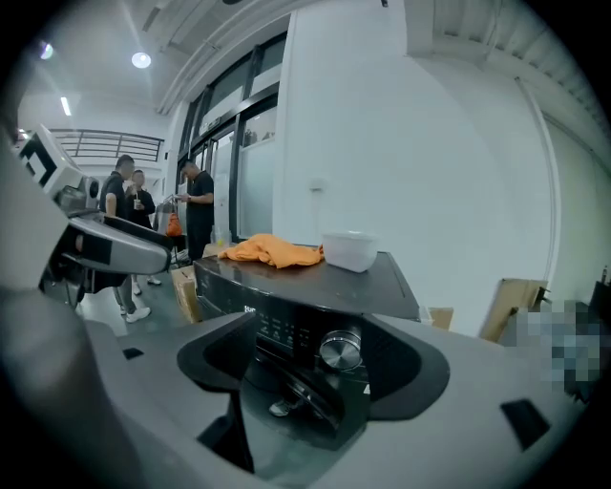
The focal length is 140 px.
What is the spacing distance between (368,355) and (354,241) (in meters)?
0.278

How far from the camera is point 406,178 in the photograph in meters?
0.704

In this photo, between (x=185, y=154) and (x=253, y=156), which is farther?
(x=185, y=154)

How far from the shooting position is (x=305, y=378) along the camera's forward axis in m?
0.217

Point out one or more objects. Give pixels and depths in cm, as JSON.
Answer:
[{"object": "dial", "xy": [341, 349], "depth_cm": 17.5}]

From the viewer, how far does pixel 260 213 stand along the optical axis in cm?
164.4

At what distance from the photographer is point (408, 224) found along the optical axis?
0.744 m

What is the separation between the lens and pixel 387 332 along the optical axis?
59mm

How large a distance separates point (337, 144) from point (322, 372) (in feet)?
3.712

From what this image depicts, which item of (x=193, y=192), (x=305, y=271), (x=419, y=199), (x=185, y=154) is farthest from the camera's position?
(x=185, y=154)

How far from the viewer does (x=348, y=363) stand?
0.170 metres

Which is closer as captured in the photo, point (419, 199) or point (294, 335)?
point (294, 335)

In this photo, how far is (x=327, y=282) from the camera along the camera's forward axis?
29.4 cm

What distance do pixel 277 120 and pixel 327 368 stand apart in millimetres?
1538

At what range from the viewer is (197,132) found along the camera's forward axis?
2125mm

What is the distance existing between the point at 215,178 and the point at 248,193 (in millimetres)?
882

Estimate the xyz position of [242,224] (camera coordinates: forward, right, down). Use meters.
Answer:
(1.822, -0.823, -0.258)

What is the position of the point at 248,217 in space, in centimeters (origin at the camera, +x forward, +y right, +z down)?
(174.6, -71.3, -34.3)
